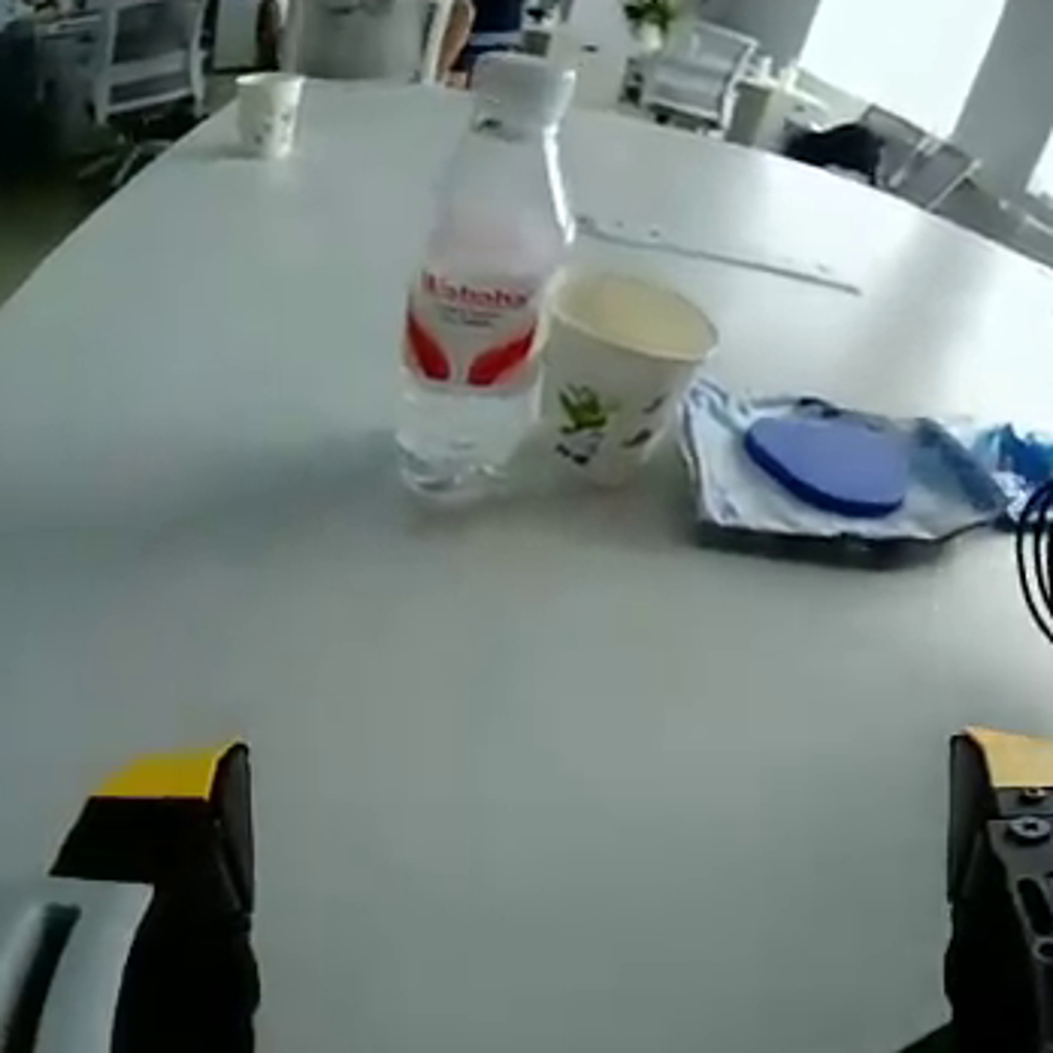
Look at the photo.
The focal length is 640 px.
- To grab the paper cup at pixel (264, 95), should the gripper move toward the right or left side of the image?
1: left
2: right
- 1
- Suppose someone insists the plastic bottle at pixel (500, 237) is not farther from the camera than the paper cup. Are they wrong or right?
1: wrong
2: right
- 2
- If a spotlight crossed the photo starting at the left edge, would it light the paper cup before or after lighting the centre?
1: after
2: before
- 2
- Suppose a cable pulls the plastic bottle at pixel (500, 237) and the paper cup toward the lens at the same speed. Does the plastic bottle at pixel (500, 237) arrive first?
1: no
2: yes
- 2
